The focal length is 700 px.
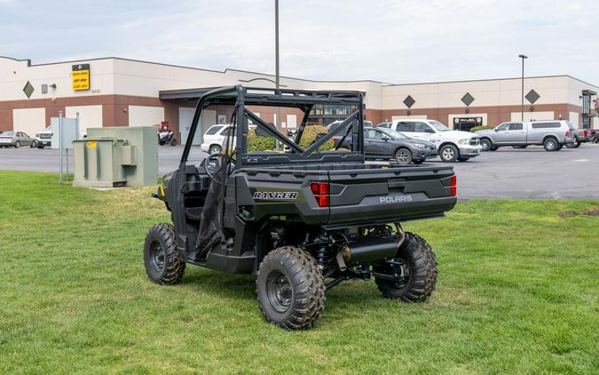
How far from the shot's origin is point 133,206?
14.6 meters

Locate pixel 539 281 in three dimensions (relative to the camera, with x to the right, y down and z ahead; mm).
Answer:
(2535, 987, 7336)

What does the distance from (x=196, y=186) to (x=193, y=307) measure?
4.27 feet

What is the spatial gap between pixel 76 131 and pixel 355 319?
1409 centimetres

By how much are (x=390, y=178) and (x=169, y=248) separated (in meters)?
2.69

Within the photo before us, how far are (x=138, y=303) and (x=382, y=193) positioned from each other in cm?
259

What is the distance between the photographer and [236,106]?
6.24m

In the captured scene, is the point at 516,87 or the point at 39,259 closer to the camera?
the point at 39,259

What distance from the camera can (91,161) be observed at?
1681 centimetres

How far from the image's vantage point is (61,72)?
181ft

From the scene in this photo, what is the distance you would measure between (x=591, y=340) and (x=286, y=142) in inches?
126

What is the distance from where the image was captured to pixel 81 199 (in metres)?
15.0

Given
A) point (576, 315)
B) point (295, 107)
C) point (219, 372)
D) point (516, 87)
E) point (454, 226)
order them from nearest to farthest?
point (219, 372)
point (576, 315)
point (295, 107)
point (454, 226)
point (516, 87)

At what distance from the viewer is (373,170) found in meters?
5.86

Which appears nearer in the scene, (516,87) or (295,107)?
(295,107)

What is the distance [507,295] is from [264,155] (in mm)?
2735

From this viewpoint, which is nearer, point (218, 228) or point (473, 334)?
point (473, 334)

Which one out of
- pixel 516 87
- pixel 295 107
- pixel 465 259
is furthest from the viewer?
pixel 516 87

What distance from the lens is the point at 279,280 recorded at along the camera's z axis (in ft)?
19.9

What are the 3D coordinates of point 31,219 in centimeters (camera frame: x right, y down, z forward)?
(-490, 59, 1273)

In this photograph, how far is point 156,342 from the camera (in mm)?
5402

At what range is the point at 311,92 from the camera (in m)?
6.91

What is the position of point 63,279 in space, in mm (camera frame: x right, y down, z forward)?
(-2642, 1028, 7789)
